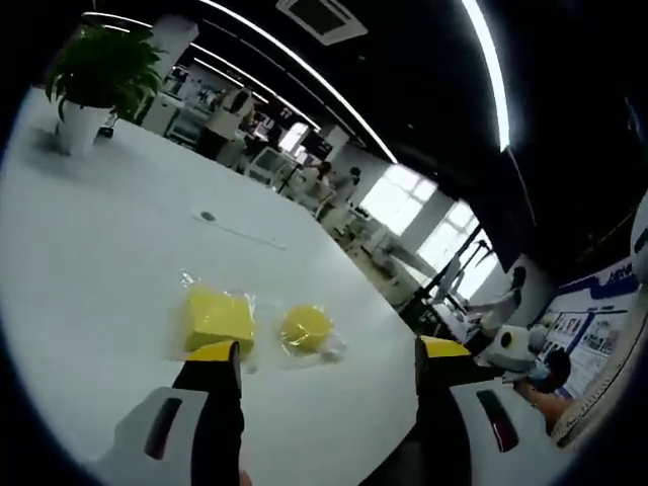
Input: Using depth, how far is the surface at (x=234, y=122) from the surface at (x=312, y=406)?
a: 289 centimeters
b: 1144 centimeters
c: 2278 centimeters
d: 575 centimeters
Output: a
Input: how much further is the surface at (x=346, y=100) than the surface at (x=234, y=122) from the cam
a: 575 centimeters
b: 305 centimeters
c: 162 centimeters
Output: c
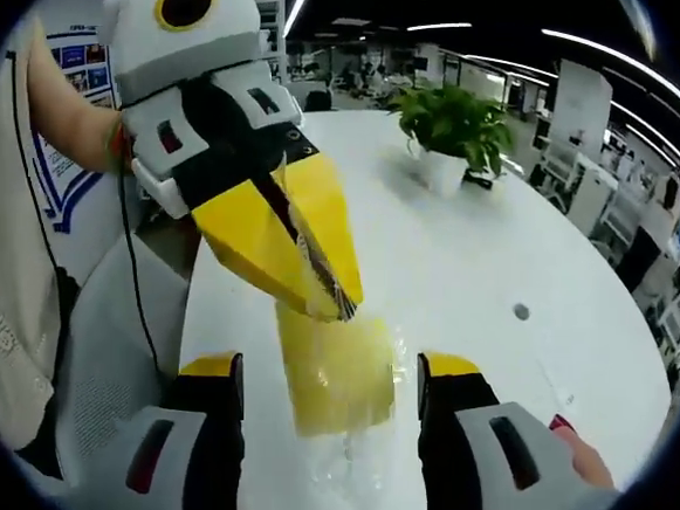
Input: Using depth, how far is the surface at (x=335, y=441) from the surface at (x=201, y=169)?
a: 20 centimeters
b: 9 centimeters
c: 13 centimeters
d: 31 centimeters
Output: d
